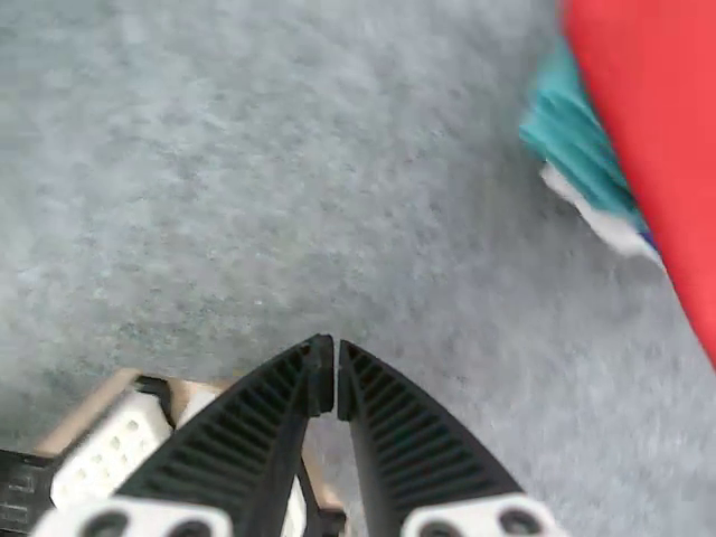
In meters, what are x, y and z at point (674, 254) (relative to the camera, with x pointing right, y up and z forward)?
(0.099, 0.005, 0.165)

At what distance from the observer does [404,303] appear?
0.749 ft

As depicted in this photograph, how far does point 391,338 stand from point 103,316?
0.125m

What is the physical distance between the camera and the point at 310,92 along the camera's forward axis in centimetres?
20.1

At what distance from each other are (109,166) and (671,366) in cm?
27.4

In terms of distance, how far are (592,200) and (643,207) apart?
23mm

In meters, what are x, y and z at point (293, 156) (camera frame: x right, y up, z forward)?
(-0.031, 0.046, 0.206)

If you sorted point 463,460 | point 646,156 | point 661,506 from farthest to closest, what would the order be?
point 661,506
point 646,156
point 463,460

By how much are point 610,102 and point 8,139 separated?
216 mm

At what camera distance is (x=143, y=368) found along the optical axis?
0.728ft

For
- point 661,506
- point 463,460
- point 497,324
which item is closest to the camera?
point 463,460

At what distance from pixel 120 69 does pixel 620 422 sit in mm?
278

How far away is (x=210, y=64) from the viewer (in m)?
0.194

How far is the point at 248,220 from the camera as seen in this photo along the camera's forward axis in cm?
21.1

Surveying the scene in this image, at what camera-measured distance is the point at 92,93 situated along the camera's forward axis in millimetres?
193

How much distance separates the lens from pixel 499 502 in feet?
0.253

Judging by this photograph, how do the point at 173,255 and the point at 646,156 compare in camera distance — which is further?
the point at 173,255

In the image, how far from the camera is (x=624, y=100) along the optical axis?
0.495 ft

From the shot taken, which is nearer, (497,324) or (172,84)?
(172,84)

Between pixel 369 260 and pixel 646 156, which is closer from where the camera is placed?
pixel 646 156

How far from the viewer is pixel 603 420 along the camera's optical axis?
256 mm

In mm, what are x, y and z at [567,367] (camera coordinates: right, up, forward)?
(97, -48, 246)

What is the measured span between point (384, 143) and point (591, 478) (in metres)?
0.203
